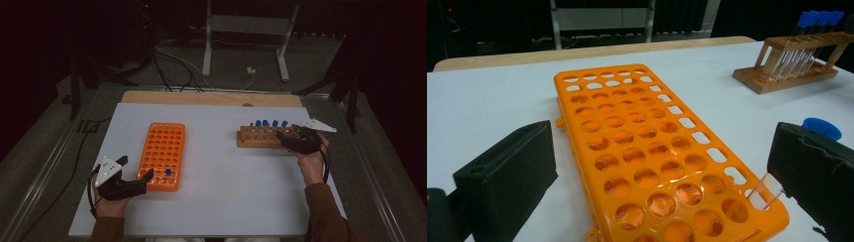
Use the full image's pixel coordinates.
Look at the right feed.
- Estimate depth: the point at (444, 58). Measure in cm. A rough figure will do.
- Around 111 cm.
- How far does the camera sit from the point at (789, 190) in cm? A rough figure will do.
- Around 8 cm.
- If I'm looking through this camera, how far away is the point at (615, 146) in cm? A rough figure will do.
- Around 18 cm.
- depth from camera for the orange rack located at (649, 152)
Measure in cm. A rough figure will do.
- Around 18 cm.
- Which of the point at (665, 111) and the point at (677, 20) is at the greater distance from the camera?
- The point at (677, 20).
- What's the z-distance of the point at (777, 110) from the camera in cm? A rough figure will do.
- Around 34 cm.
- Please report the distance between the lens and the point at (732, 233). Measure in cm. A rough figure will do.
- Around 13 cm.
